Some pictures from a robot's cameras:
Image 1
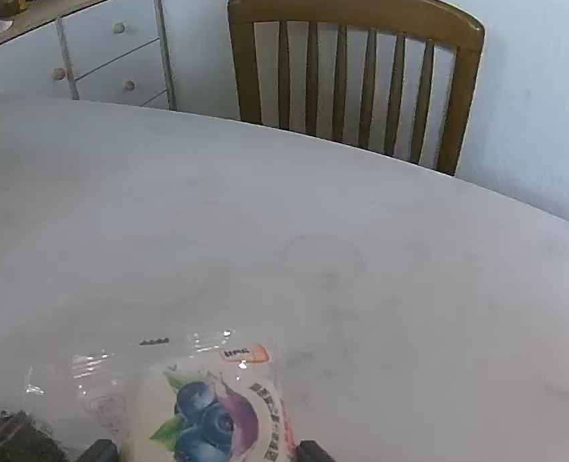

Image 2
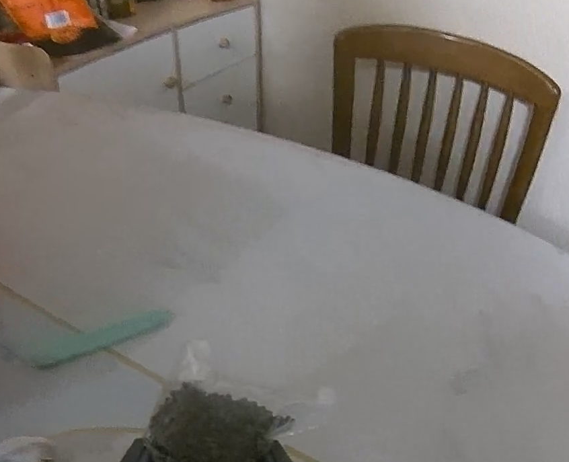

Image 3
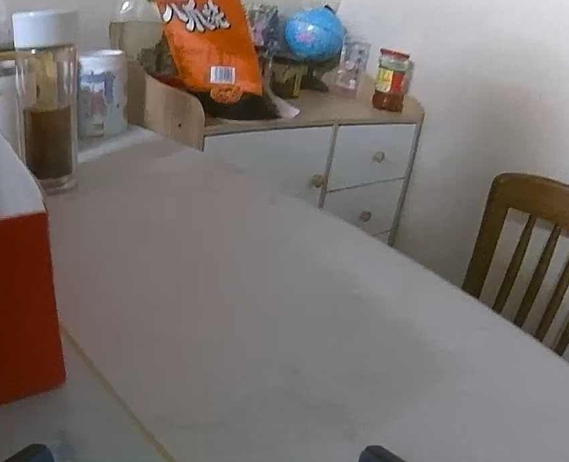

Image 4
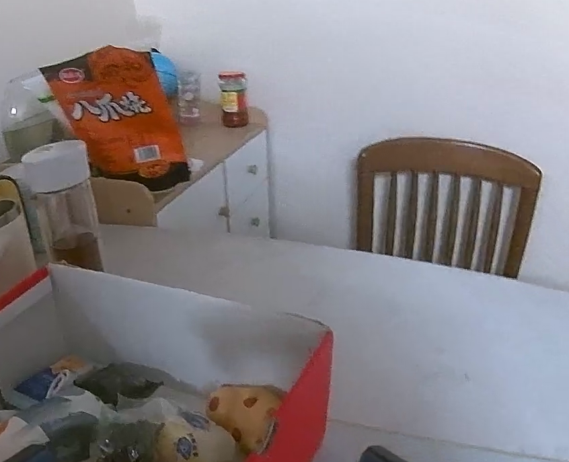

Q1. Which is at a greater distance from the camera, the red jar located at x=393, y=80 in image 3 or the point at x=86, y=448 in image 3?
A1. The red jar located at x=393, y=80 in image 3

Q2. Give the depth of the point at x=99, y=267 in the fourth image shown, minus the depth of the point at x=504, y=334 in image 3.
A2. 14.6 centimetres

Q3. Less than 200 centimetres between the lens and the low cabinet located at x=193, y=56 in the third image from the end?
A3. Yes

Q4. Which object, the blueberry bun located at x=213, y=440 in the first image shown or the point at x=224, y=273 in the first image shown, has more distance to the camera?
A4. The point at x=224, y=273 in the first image shown

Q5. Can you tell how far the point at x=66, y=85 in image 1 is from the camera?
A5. ~84.8 centimetres

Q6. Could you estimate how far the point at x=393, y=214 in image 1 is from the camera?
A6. ~30.2 centimetres

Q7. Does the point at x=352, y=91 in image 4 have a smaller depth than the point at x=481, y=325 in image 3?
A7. No

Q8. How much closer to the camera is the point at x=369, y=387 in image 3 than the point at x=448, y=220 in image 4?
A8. 89.5 centimetres

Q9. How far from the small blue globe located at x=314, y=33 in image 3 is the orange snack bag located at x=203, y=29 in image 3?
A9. ~47.3 centimetres

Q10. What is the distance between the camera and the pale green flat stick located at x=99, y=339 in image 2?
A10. ~30.3 centimetres

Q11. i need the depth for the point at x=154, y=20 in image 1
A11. ~103.1 centimetres

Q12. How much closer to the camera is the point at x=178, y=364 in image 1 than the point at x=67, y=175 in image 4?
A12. 32.0 centimetres

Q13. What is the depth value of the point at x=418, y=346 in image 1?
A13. ~22.1 centimetres

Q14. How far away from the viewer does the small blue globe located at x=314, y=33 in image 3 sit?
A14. ~108.5 centimetres

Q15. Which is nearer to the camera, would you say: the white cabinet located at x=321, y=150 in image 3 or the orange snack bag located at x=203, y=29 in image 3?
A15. The orange snack bag

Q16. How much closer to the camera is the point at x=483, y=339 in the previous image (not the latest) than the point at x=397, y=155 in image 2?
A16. 69.3 centimetres

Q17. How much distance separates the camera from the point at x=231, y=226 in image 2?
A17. ~40.8 centimetres

